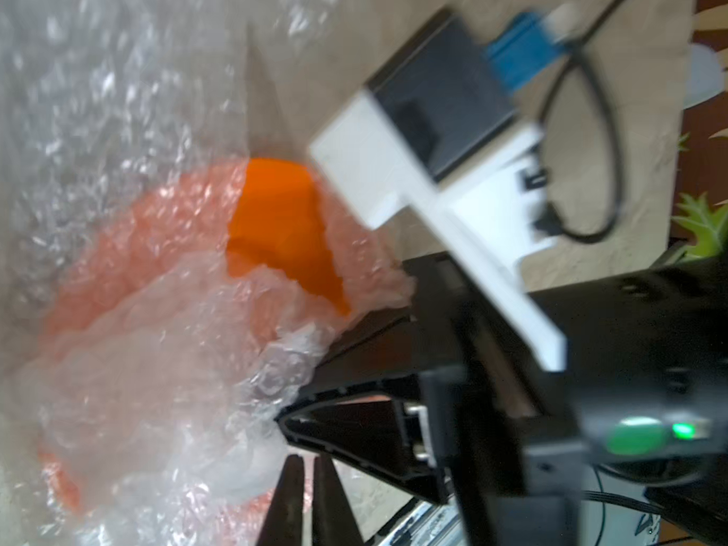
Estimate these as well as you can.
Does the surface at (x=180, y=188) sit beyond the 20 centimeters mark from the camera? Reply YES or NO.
NO
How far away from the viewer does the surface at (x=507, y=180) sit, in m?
0.104 meters
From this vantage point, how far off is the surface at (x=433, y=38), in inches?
3.4 inches
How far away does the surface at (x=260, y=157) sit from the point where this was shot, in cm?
14.2 centimeters
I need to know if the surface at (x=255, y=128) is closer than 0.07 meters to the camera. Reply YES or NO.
NO
